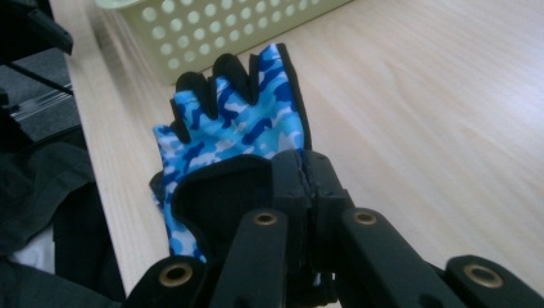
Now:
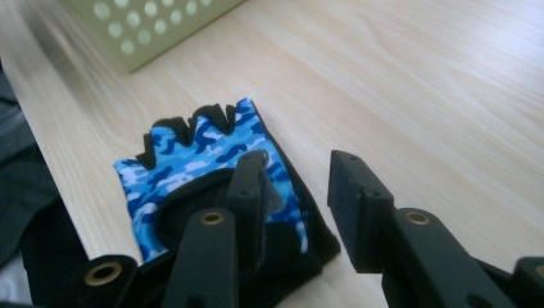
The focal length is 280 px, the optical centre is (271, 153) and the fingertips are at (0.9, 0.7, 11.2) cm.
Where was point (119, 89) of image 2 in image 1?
[160, 97]
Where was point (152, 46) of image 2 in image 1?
[194, 65]
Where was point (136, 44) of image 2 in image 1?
[181, 61]
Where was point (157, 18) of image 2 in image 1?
[203, 41]
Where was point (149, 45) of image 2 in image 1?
[192, 63]
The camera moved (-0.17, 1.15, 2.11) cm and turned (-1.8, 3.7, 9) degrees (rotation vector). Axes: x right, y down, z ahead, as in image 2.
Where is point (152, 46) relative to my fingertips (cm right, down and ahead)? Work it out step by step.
Same point in image 1: (194, 65)
Lens distortion: small
With the camera's turn undone = (194, 65) rotated by (1.8, -3.7, -9) degrees = (159, 68)
Parallax in y = 68 - 46 = 22 px
Pixels from centre = 68 - 153 = -85 px
Depth = (focal length * move down - pixels from centre * move ahead) / parallax = (280 * 1.15 - (-85) * 2.11) / 22 = (322 - (-179.35)) / 22 = 501.35 / 22 = 22.8 cm
Right of the camera = (x - centre x) * depth / focal length = (152 - 271) * 22.8 / 280 = -9.7 cm
Down from the camera = (y - centre y) * depth / focal length = (46 - 153) * 22.8 / 280 = -8.7 cm
Offset = (right, down, depth) - fingertips = (-9.7, -8.7, 22.8) - (0.9, 0.7, 11.2) = (-10.6, -9.4, 11.6) cm
Between the fingers? no
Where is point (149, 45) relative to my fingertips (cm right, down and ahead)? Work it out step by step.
Same point in image 1: (192, 63)
Lens distortion: small
With the camera's turn undone = (192, 63) rotated by (1.8, -3.7, -9) degrees = (157, 67)
Parallax in y = 67 - 45 = 22 px
Pixels from centre = 67 - 153 = -86 px
Depth = (focal length * move down - pixels from centre * move ahead) / parallax = (280 * 1.15 - (-86) * 2.11) / 22 = (322 - (-181.46)) / 22 = 503.46 / 22 = 22.9 cm
Right of the camera = (x - centre x) * depth / focal length = (149 - 271) * 22.9 / 280 = -10.0 cm
Down from the camera = (y - centre y) * depth / focal length = (45 - 153) * 22.9 / 280 = -8.8 cm
Offset = (right, down, depth) - fingertips = (-10.0, -8.8, 22.9) - (0.9, 0.7, 11.2) = (-10.9, -9.5, 11.7) cm
Between the fingers? no
